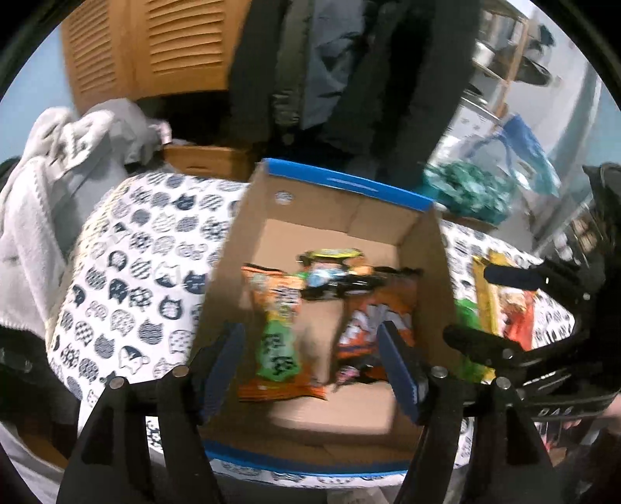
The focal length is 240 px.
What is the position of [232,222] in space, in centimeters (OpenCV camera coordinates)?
(-7.0, -3.6, 20.8)

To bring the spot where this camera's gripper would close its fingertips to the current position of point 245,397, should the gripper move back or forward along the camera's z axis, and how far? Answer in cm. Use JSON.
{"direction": "forward", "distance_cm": 6.5}

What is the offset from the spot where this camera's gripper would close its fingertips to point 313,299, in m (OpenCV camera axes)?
(0.005, 0.008, 0.139)

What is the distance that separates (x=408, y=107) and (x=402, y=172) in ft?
0.463

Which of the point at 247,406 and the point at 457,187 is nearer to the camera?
the point at 247,406

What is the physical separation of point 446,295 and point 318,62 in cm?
48.6

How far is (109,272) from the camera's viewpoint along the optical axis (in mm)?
265

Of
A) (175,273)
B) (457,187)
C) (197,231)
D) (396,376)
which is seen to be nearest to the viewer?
(396,376)

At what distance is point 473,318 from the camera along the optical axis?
0.243 meters

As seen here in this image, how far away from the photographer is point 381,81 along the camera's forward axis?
1.356 feet

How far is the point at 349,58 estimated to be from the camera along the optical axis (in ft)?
1.281

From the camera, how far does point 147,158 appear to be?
0.531 meters

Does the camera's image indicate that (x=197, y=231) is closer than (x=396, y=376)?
No

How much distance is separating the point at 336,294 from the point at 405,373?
17.9cm

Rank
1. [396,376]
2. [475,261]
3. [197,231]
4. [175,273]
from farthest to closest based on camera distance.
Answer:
[475,261] → [197,231] → [175,273] → [396,376]

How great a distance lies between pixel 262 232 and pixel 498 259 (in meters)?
0.409

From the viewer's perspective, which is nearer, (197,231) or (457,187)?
(197,231)

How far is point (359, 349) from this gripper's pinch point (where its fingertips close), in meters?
0.124

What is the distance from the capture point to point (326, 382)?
9.71 inches

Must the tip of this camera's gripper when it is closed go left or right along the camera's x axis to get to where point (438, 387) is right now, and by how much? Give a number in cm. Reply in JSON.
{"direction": "right", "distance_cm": 4.5}

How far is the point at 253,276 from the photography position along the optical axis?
258 mm

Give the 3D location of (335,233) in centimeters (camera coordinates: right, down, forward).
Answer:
(4.0, -4.2, 35.5)

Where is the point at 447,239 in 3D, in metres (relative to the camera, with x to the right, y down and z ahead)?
(0.249, -0.039, 0.376)

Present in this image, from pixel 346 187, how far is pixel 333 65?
36.6 centimetres

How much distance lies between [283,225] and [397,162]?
0.280 meters

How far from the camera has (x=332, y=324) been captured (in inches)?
11.16

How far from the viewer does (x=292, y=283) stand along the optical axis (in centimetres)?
24.1
